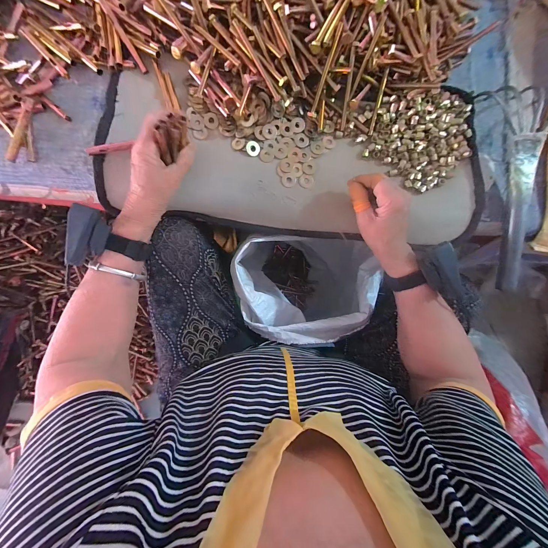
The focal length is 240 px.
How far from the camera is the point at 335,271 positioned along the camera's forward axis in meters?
0.715

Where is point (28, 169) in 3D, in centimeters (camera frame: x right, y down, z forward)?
(-35.6, -15.1, 35.2)

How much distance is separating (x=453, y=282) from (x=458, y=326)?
0.075m

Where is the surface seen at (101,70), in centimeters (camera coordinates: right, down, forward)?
(-24.4, -28.9, 34.4)

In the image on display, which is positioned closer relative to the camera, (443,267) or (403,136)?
(443,267)

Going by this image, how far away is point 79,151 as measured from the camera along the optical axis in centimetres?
34.5

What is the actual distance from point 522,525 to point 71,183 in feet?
1.981

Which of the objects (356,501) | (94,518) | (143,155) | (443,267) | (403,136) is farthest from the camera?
(403,136)

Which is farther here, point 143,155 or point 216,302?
point 216,302

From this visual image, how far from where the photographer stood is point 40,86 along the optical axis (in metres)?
0.346

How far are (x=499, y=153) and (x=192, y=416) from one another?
1.846ft

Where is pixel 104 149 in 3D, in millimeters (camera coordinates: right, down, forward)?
(-233, -170, 333)

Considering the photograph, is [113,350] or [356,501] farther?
[113,350]

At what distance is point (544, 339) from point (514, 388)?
1.546ft

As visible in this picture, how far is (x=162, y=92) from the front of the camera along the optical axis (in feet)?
1.178

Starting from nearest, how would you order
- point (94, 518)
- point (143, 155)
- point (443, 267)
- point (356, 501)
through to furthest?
point (94, 518)
point (356, 501)
point (143, 155)
point (443, 267)

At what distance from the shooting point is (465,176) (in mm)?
372

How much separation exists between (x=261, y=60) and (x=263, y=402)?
430 millimetres

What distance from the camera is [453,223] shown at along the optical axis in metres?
0.355

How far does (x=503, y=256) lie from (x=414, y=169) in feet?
0.656

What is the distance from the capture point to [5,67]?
34.7 centimetres

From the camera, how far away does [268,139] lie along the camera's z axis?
369 mm

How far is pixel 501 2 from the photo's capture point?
0.389 m
